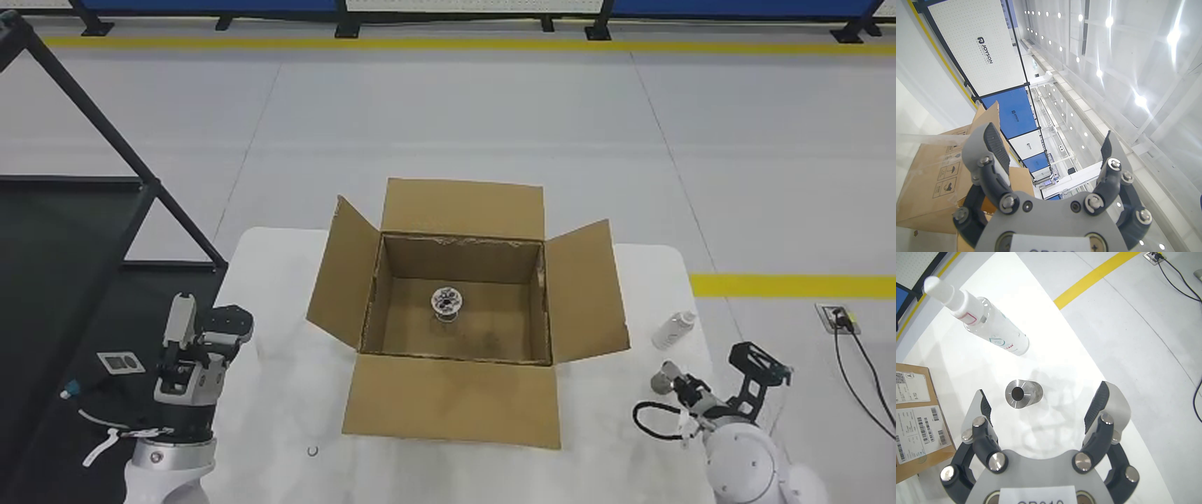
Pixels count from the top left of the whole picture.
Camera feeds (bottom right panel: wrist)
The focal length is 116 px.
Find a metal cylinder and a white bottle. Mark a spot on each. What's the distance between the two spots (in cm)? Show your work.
Metal cylinder: pixel (1022, 394), depth ≈ 14.4 cm
White bottle: pixel (992, 328), depth ≈ 12.6 cm
Offset across the image ≈ 8.2 cm
Depth offset = 14.4 - 12.6 = 1.8 cm
Total distance = sqrt(offset across the image^2 + depth offset^2) = sqrt(8.2^2 + 1.8^2) = 8.4 cm
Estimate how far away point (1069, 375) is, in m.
0.177
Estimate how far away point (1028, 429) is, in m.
0.197
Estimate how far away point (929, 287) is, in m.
0.076
